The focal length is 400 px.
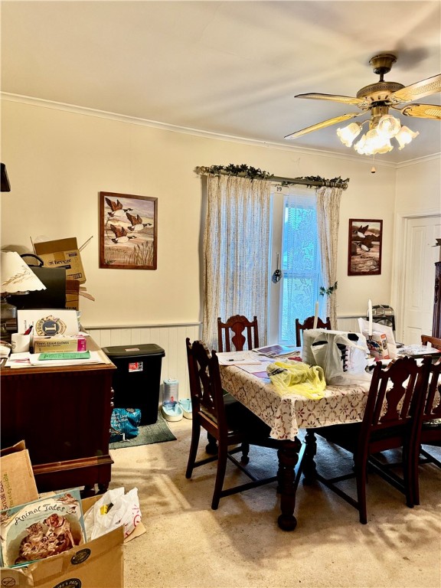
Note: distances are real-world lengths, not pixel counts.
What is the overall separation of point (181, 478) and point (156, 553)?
28.1 inches

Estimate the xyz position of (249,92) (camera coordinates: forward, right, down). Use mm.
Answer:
(3080, 224, -1534)

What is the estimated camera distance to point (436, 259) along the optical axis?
4727 mm

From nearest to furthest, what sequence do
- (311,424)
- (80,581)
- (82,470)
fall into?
1. (80,581)
2. (82,470)
3. (311,424)

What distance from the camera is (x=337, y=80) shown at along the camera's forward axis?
2869 mm

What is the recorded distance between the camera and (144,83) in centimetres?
294

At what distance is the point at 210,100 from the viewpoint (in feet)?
10.7

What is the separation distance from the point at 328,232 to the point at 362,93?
225 centimetres

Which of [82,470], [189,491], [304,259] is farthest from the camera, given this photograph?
[304,259]

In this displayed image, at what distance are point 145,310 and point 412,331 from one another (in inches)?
129

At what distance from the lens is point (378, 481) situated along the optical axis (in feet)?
8.75

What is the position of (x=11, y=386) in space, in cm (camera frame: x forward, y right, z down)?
(167, -86, 38)

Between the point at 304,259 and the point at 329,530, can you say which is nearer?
the point at 329,530

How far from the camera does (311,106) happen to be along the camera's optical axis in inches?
130

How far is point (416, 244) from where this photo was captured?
4938mm

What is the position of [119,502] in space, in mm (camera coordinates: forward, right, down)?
(2016, -501, 1038)

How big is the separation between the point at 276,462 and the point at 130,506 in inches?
48.0

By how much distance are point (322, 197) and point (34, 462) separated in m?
3.87

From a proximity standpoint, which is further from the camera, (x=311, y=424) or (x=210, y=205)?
(x=210, y=205)

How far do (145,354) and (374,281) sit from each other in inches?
123

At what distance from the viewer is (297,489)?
8.41 feet

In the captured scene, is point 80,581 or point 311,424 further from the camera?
point 311,424

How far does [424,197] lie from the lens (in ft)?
15.6
